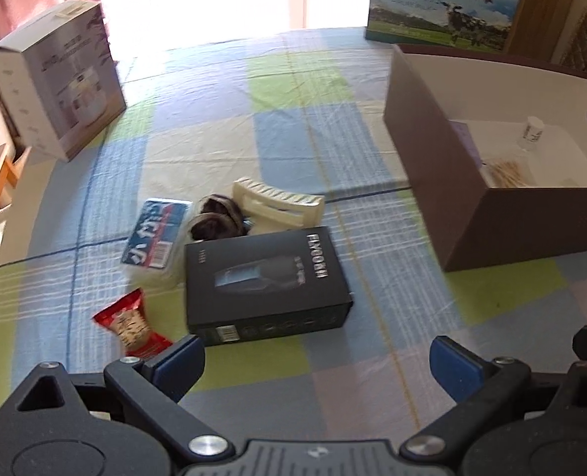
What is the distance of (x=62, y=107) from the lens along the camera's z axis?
1.258ft

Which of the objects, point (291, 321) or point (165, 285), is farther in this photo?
point (165, 285)

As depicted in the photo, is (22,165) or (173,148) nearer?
(173,148)

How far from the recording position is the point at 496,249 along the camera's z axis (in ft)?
0.997

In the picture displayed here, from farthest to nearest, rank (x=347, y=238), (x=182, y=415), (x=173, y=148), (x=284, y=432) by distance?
(x=173, y=148), (x=347, y=238), (x=284, y=432), (x=182, y=415)

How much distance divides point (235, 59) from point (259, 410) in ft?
1.767

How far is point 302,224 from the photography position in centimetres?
32.9

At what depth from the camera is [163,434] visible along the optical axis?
0.209ft

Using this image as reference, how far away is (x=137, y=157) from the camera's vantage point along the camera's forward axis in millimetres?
431

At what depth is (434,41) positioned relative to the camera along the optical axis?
58.3cm

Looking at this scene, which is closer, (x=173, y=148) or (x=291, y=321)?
(x=291, y=321)

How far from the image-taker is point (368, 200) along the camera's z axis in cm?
38.8

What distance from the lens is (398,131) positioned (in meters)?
0.414

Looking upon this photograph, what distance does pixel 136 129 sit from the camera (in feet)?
1.525

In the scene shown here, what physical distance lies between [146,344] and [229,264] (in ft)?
0.309

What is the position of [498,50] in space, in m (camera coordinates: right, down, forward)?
(0.375, -0.357, 0.553)

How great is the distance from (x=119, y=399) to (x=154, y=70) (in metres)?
0.617

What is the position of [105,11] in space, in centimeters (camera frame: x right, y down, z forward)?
(-72.5, -85.7, 107.9)

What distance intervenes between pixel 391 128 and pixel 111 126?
0.386m

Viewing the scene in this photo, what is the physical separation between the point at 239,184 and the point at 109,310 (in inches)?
6.30

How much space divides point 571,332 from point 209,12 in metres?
1.729

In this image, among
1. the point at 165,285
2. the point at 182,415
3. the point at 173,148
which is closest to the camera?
the point at 182,415

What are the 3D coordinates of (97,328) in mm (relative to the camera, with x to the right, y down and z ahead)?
(-182, 81, 302)
